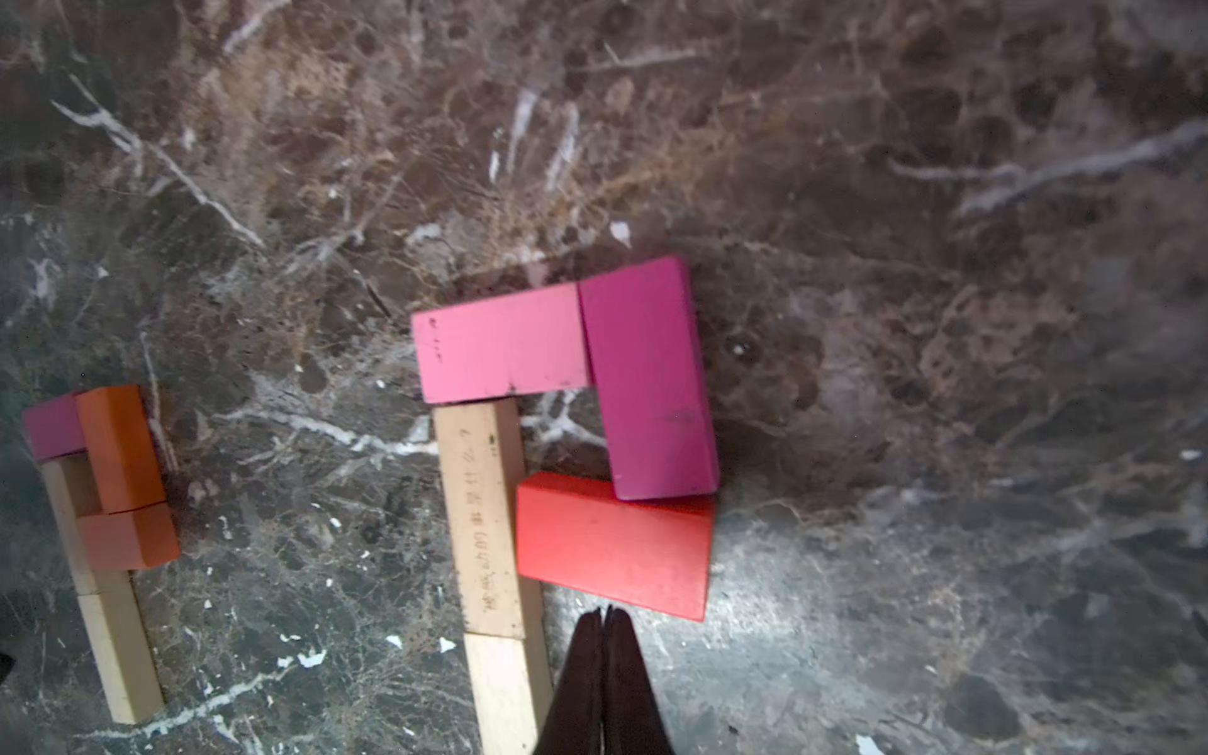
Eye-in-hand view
Would a 17 mm slot accommodate the pink block at pixel (639,321) widthwise?
A: No
B: Yes
A
how far away is the red block at pixel (626,552) from the camera in this shot
A: 82 mm
B: 123 mm
B
The pink block at pixel (639,321) is how far from the camera?
A: 36 mm
B: 206 mm
C: 64 mm
D: 115 mm
D
